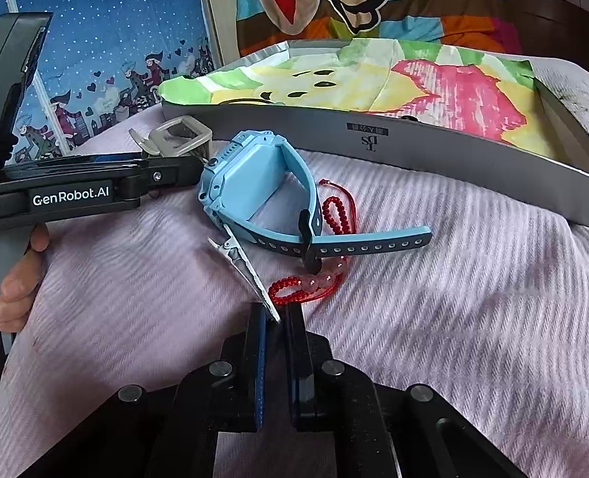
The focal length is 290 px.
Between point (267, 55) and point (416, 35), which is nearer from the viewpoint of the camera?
point (267, 55)

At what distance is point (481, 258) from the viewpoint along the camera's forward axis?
10.4 centimetres

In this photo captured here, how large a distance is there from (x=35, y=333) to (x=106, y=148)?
0.17m

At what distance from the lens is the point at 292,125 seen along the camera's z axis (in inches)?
6.68

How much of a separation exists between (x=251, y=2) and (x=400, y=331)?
1.50 metres

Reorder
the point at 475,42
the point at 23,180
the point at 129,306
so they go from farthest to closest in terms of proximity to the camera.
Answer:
the point at 475,42, the point at 129,306, the point at 23,180

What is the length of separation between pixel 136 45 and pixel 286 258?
0.99 m

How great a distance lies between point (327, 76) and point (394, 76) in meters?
0.08

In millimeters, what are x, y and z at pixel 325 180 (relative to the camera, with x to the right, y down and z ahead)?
(17, -32, 155)

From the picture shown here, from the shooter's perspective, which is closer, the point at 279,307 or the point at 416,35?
the point at 279,307

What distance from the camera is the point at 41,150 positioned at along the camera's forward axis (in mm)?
536

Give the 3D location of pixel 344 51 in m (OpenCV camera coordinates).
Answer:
(0.070, -0.246, 0.324)

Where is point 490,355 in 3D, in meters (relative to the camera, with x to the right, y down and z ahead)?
(0.067, 0.038, 0.076)

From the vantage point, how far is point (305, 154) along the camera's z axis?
17.8cm

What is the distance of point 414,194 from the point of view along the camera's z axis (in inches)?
5.37

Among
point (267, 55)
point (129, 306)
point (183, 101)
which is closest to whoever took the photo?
point (129, 306)

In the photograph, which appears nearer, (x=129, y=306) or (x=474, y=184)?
(x=129, y=306)

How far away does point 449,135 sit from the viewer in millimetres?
126

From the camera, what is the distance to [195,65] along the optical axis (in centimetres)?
93.8

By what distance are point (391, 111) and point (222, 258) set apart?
7.01 inches

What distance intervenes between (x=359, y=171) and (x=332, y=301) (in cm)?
7.8

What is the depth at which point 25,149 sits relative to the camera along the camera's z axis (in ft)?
1.62

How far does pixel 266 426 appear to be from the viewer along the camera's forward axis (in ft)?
0.27
